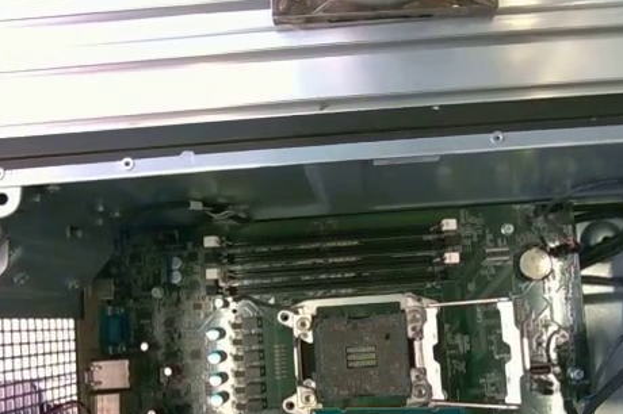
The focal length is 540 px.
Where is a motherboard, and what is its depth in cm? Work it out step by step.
Pixel: (241, 326)
Opposite edges: (89, 378), (581, 362)
Apparent size = √((581 − 89)² + (378 − 362)²) = 492 px
Actual size ≈ 29.9 cm
Distance = focal length × actual size / apparent size = 540 × 29.9 / 492 = 32.8 cm
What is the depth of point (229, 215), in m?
0.33
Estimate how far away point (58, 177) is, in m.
0.20
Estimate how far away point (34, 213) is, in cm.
23.2
